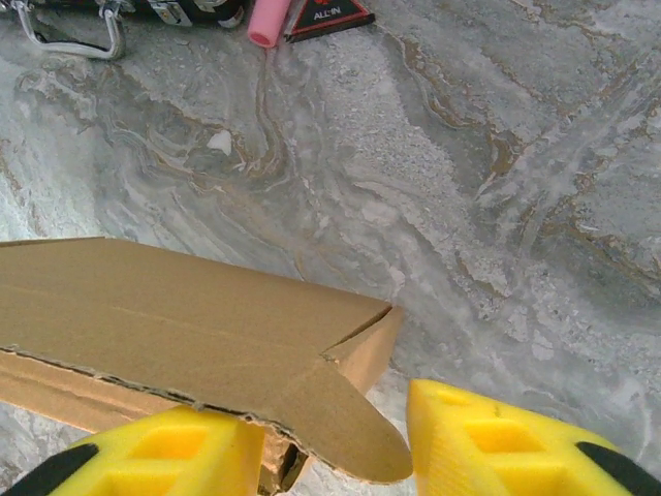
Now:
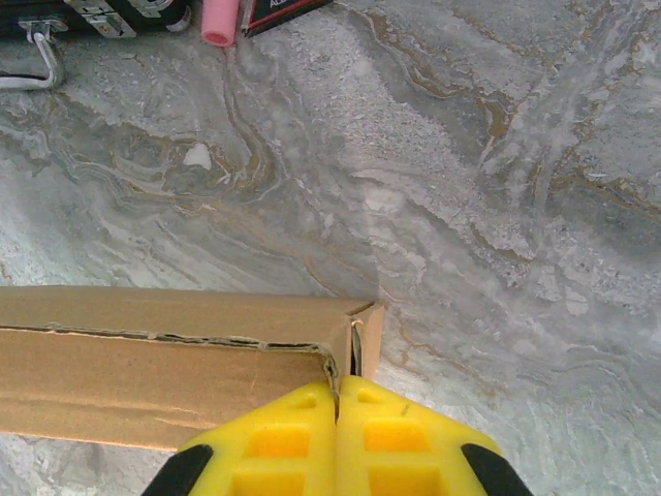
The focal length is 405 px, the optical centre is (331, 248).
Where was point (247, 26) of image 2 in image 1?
[290, 32]
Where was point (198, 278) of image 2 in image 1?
[196, 251]
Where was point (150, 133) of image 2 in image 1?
[184, 114]
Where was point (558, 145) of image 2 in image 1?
[556, 192]
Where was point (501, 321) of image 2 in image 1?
[465, 350]
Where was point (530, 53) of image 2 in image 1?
[547, 100]
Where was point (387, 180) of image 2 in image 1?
[386, 195]
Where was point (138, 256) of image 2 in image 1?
[149, 221]
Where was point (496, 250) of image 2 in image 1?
[474, 281]
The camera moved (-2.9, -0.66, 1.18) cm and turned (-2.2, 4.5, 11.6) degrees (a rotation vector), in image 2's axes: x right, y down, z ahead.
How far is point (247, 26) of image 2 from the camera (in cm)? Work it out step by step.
Same point in image 1: (290, 32)
Lens distortion: small
With the camera's turn undone = (290, 32) rotated by (2.2, -4.5, -11.6) degrees = (210, 25)
Parallax in x = 210 - 247 = -37 px
Pixels from centre = 210 - 331 = -121 px
Depth = (focal length · move right - pixels from centre · move ahead) / parallax = (405 · (-2.9) - (-121) · 1.18) / (-37) = (-1174.5 - (-142.78)) / (-37) = -1031.72 / (-37) = 27.9 cm
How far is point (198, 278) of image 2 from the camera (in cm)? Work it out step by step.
Same point in image 1: (196, 251)
Lens distortion: small
With the camera's turn undone = (196, 251) rotated by (2.2, -4.5, -11.6) degrees = (162, 267)
Parallax in x = 162 - 198 = -36 px
Pixels from centre = 162 - 331 = -169 px
Depth = (focal length · move right - pixels from centre · move ahead) / parallax = (405 · (-2.9) - (-169) · 1.18) / (-36) = (-1174.5 - (-199.42)) / (-36) = -975.08 / (-36) = 27.1 cm
